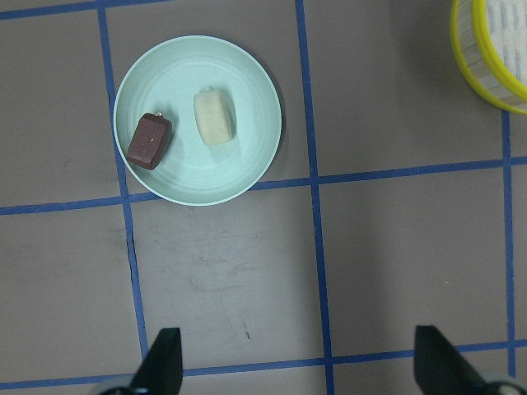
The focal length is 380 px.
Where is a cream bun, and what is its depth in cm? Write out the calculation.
Location: (214, 118)
Opposite edges: (206, 88), (220, 144)
Size in the image = √((220 - 206)² + (144 - 88)²) = 58 px
Actual size ≈ 6.7 cm
Depth = focal length · actual size / size in the image = 380 · 6.7 / 58 = 43.9 cm
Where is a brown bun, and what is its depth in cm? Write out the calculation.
Location: (150, 141)
Opposite edges: (140, 166), (160, 115)
Size in the image = √((160 - 140)² + (166 - 115)²) = 55 px
Actual size ≈ 6.3 cm
Depth = focal length · actual size / size in the image = 380 · 6.3 / 55 = 43.5 cm
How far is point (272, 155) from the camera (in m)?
0.45
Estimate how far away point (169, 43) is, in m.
0.44
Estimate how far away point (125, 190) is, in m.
0.49
